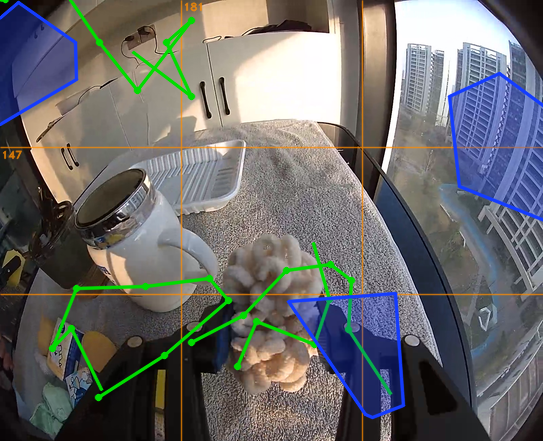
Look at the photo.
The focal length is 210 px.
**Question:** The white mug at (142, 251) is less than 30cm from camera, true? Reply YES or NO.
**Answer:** YES

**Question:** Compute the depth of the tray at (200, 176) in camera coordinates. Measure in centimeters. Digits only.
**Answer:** 34.3

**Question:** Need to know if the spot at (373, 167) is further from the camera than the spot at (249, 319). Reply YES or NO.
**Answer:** YES

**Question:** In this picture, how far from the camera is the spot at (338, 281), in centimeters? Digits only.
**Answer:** 19.0

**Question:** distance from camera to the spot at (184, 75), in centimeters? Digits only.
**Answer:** 45.4

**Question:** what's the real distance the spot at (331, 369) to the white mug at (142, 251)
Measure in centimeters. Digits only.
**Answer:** 13.8

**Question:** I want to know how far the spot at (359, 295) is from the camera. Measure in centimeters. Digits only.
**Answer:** 17.6

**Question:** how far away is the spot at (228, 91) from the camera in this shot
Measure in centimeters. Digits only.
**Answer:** 51.6

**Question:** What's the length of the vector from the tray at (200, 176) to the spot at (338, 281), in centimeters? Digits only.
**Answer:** 28.6

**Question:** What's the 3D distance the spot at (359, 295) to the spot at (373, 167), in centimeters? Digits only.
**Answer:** 27.0

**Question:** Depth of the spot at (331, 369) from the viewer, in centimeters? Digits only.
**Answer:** 6.4

